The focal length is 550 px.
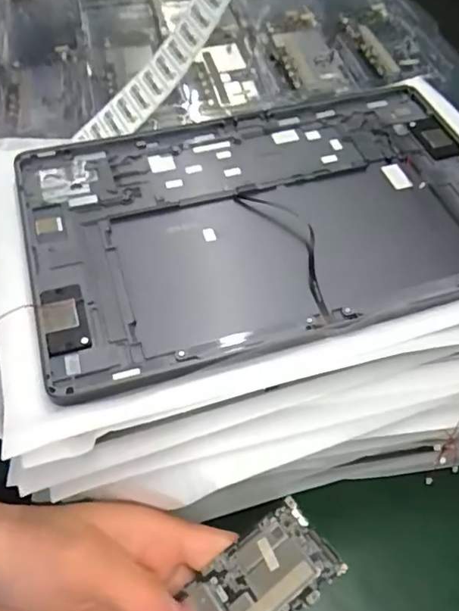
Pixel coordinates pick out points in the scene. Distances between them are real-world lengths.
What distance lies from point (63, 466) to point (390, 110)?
11.14 inches

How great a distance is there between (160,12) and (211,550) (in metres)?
0.437

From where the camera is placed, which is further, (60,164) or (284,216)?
(60,164)

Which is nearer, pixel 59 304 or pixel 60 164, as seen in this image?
pixel 59 304

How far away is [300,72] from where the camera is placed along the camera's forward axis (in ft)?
1.419

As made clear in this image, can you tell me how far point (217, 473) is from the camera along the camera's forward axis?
246 mm

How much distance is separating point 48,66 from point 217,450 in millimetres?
345

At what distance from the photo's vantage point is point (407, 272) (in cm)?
26.8

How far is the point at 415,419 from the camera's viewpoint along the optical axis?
0.268 m

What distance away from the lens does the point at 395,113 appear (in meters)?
0.351

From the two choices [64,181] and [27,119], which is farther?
[27,119]

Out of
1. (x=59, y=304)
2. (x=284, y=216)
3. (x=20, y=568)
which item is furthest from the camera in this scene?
(x=284, y=216)

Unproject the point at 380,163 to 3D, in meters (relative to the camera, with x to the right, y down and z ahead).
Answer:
(0.089, -0.083, 0.326)

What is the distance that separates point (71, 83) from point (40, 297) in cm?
24.4

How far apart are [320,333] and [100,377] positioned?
3.87 inches

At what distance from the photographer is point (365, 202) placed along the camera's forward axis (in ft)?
1.016

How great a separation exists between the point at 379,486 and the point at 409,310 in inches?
6.19

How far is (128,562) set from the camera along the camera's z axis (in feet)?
0.789

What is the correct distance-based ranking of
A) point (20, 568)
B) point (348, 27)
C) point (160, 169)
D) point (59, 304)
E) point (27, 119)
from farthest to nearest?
point (348, 27) → point (27, 119) → point (160, 169) → point (59, 304) → point (20, 568)

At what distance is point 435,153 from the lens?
0.328m

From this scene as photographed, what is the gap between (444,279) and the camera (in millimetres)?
264

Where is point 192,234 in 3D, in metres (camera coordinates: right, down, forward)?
(-0.020, -0.037, 0.295)

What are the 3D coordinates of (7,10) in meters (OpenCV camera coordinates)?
(-0.199, -0.264, 0.516)
